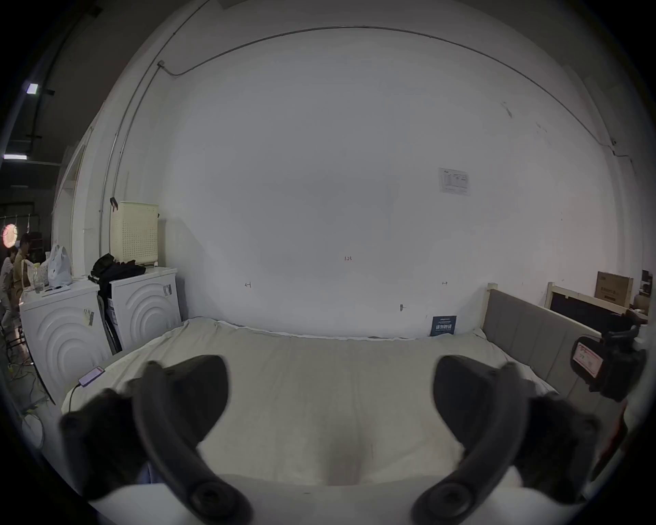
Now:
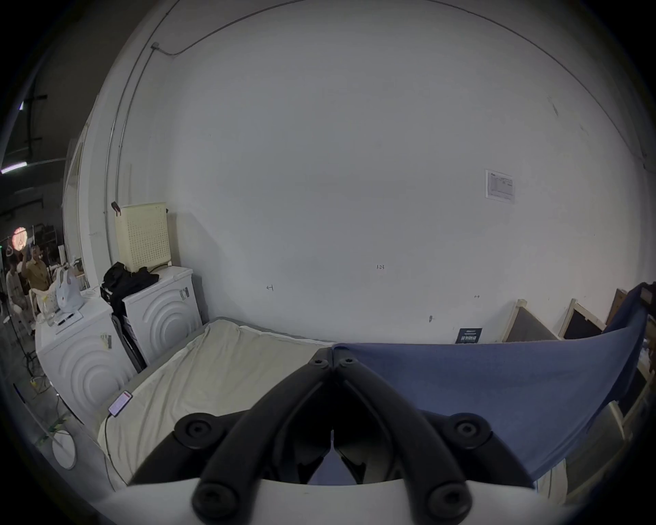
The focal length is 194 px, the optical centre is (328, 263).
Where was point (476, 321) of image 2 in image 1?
[449, 308]
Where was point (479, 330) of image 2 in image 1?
[453, 318]
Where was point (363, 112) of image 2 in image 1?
[330, 130]
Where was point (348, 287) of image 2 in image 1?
[319, 280]
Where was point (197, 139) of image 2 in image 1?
[191, 153]
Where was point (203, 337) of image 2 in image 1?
[181, 329]
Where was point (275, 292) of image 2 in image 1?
[252, 288]
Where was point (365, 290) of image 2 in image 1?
[335, 281]
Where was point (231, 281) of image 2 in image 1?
[212, 280]
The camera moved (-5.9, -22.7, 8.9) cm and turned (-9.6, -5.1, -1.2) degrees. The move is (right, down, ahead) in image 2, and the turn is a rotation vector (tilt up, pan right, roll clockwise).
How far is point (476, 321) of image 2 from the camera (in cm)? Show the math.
Same point in image 1: (449, 308)
Lens distortion: too large to triangulate
Estimated depth ≈ 93.8 cm
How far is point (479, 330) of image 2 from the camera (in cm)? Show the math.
Same point in image 1: (453, 318)
Lens distortion: too large to triangulate
Estimated depth ≈ 94.6 cm
